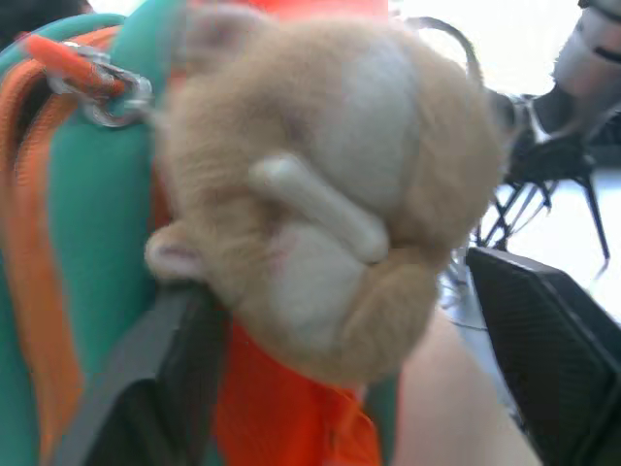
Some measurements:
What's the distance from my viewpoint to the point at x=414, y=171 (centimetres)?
8.0 centimetres

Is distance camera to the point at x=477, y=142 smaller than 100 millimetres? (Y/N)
Y

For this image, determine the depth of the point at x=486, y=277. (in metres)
0.087 metres

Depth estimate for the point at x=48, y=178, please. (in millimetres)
81 millimetres

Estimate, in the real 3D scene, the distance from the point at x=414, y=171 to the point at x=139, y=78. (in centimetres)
6.5 centimetres

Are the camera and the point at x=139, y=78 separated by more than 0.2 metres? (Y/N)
N

